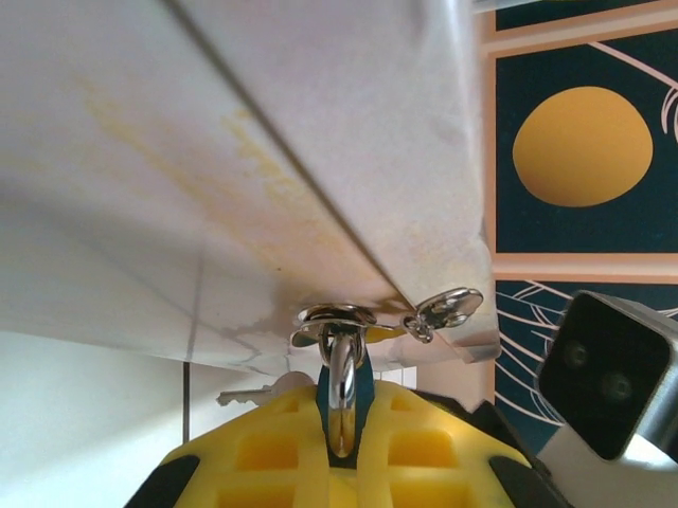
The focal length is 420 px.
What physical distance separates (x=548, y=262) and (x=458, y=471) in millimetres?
637

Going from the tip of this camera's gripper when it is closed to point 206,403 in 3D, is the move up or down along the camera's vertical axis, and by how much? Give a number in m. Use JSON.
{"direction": "down", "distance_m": 0.035}

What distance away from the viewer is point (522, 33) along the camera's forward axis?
0.64m

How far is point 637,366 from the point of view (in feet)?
0.40

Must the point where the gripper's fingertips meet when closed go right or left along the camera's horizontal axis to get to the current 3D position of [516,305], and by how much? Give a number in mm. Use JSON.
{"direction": "right", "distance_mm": 272}

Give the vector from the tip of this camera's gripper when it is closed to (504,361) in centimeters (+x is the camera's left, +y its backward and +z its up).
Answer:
(-25.6, -54.7, -12.7)

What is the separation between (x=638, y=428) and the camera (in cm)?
11.7

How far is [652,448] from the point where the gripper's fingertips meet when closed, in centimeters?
9.1

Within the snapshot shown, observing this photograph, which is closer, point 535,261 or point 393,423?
point 393,423

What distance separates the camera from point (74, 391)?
0.446 ft

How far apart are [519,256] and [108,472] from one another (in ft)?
2.01

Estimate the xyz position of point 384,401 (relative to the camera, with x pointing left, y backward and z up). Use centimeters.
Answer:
(-0.9, -8.3, -2.9)

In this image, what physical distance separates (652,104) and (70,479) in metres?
0.74

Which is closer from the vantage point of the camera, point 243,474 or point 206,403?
point 243,474

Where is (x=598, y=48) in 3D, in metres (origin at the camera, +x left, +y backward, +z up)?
(-0.379, -0.603, 0.303)

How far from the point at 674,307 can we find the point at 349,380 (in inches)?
26.26

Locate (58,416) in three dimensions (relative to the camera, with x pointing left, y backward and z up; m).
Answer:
(0.088, -0.131, -0.051)

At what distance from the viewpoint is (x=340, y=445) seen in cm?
7.4

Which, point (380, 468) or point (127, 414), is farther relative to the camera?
point (127, 414)

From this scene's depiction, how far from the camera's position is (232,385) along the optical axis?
214mm

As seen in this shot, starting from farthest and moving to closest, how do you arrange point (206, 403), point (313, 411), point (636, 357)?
point (206, 403) → point (636, 357) → point (313, 411)

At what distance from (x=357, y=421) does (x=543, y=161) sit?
25.81 inches

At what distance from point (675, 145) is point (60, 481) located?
2.405ft

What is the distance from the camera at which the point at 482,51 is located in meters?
0.66

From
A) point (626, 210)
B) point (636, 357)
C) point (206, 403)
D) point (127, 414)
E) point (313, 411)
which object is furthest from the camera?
point (626, 210)

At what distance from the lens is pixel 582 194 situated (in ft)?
1.99

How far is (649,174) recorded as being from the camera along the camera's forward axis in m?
0.58
